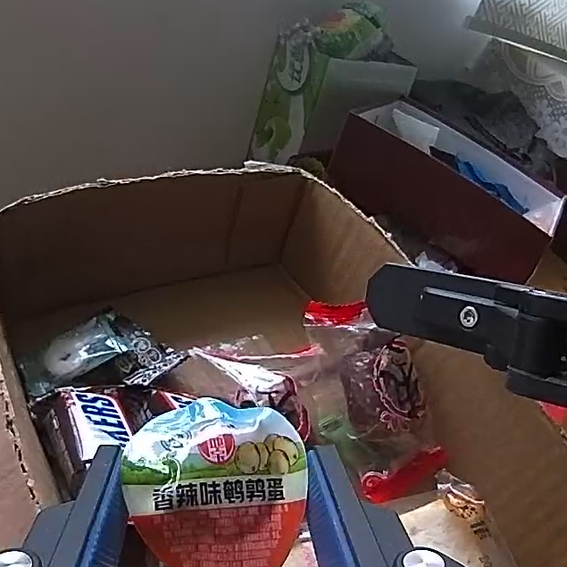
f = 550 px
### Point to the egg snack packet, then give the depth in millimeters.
220,521, 111 mm

